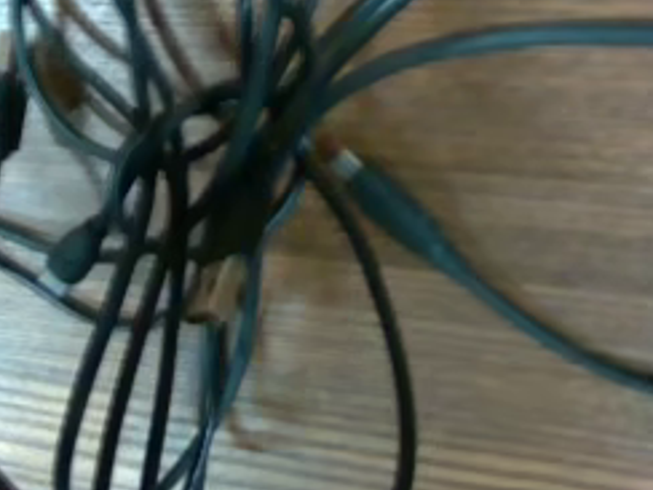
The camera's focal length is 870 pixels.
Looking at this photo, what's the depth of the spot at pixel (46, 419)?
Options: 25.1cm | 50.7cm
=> 25.1cm
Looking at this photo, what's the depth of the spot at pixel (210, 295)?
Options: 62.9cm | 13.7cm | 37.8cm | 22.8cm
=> 22.8cm
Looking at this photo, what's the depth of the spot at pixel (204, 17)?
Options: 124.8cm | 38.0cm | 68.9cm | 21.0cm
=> 21.0cm
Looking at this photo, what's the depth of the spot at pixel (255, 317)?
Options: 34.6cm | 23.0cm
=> 23.0cm
